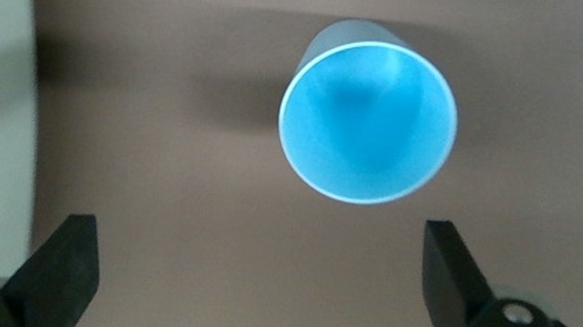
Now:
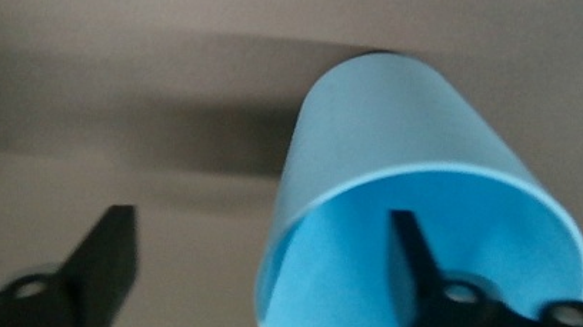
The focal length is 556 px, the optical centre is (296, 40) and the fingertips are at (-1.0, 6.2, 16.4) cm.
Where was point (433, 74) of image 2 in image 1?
[388, 32]
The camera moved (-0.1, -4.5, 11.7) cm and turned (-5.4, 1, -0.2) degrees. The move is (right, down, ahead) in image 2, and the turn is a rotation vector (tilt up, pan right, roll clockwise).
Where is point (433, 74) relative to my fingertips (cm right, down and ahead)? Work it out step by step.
Match in image 1: (388, 32)
Lens distortion: small
With the camera's turn undone = (388, 32) rotated by (5.4, -1, 0.2) degrees = (379, -20)
Parallax in y = -20 − 74 = -94 px
Pixels from centre = -20 − 40 = -60 px
Depth = (focal length × move down − pixels from centre × move ahead) ÷ parallax = (556 × (-4.5) − (-60) × 11.7) ÷ (-94) = (-2502 − (-702)) ÷ (-94) = -1800 ÷ (-94) = 19.1 cm
Right of the camera = (x − centre x) × depth ÷ focal length = (433 − 296) × 19.1 ÷ 556 = 4.7 cm
Down from the camera = (y − centre y) × depth ÷ focal length = (74 − 40) × 19.1 ÷ 556 = 1.2 cm
Offset = (right, down, depth) − fingertips = (4.7, 1.2, 19.1) − (-1.0, 6.2, 16.4) = (5.7, -5.0, 2.7) cm
Is that point where the fingertips would close? no
